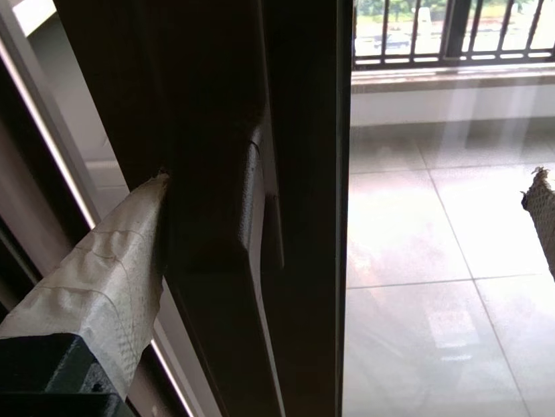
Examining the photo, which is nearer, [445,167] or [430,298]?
[430,298]

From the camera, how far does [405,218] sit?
1579 millimetres

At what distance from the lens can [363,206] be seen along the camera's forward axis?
5.399 feet

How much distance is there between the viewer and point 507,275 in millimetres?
1342

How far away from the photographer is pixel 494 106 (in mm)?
1814

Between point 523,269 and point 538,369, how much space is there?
13.48 inches

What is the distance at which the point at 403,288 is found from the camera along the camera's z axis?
4.510 ft

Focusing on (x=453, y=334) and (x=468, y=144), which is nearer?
(x=453, y=334)

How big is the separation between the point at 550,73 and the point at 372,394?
150.8 centimetres

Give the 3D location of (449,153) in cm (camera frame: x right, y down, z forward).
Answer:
(73.3, -23.1, 178.0)

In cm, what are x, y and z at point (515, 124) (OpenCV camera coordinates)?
(106.1, -37.4, 182.9)

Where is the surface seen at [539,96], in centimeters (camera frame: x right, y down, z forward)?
(111.9, -47.7, 174.5)

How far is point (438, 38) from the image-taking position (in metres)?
1.91

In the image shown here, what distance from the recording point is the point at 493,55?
1.88 m

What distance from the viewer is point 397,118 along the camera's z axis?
1.91 meters

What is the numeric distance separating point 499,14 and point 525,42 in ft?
0.60

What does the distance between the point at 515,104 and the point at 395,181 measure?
66.3cm

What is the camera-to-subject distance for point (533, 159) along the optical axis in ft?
5.50

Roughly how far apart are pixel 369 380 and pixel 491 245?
0.65m

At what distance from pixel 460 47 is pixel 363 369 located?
1.49m
